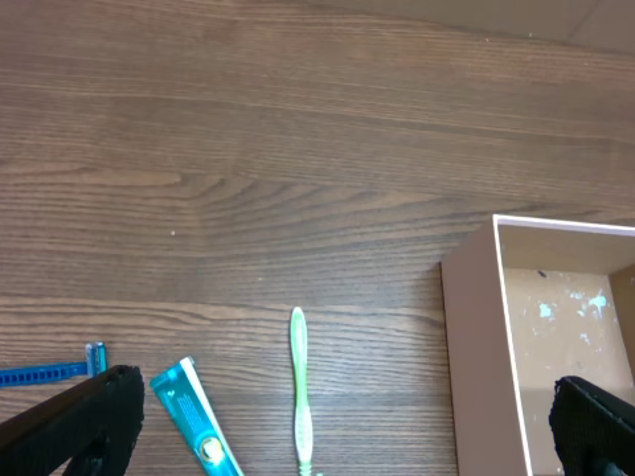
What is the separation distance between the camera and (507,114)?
0.494 metres

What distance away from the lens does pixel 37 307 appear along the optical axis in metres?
0.347

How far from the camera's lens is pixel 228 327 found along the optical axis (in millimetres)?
358

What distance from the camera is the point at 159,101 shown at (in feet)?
1.442

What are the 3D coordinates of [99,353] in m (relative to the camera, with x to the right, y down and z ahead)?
(-0.160, 0.086, 0.326)

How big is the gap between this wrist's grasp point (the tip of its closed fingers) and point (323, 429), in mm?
267

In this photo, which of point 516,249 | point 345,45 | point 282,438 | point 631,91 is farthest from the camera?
point 631,91

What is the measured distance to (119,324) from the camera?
0.349m

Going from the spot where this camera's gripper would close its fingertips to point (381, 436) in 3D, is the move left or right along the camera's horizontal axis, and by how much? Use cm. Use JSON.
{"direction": "right", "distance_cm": 4.6}

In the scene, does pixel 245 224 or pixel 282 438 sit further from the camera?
pixel 245 224

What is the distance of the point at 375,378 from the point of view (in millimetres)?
355

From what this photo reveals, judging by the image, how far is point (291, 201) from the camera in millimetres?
412

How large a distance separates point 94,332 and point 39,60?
0.288 m

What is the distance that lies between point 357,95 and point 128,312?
317mm

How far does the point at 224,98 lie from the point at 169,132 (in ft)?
0.222

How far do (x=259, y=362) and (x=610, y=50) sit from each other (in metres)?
0.616

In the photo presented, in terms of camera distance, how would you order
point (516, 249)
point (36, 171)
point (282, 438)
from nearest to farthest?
point (282, 438)
point (516, 249)
point (36, 171)

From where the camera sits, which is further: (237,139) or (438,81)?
(438,81)

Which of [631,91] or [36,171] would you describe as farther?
[631,91]

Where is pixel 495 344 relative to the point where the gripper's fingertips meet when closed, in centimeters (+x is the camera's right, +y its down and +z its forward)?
(11.9, 4.0, 19.5)

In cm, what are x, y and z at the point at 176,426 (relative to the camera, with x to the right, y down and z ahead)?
(-10.3, 13.9, 32.1)

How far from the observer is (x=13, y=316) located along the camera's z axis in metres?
0.342

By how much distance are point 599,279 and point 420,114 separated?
0.258 metres

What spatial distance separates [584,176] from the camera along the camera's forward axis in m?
0.472

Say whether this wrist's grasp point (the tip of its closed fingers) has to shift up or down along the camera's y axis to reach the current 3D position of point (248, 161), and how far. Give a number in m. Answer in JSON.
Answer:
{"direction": "up", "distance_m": 0.108}

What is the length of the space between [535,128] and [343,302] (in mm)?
319

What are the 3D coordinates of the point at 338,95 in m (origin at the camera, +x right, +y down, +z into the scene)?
(0.023, -0.156, 0.472)
